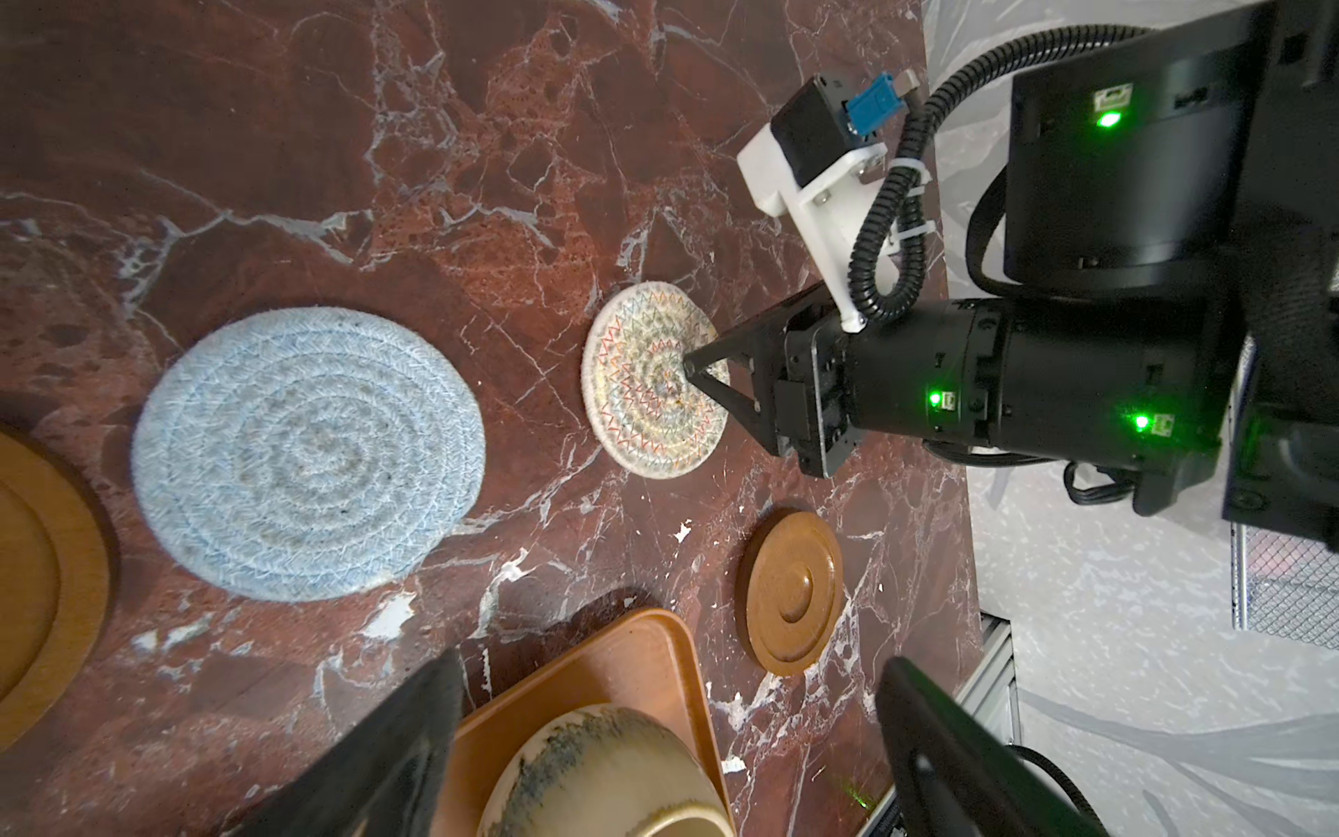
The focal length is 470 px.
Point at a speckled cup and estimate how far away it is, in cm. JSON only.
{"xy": [602, 774], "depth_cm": 17.8}
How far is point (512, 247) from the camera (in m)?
0.227
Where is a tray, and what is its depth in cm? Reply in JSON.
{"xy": [634, 667], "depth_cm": 26.6}
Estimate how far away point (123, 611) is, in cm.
15.3
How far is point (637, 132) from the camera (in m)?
0.270
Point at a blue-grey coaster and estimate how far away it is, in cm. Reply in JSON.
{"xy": [309, 446], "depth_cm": 17.6}
